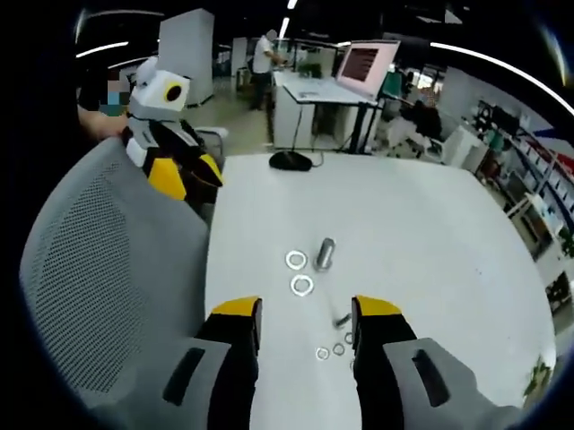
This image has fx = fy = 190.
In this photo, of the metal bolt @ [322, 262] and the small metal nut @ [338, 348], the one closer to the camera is the small metal nut.
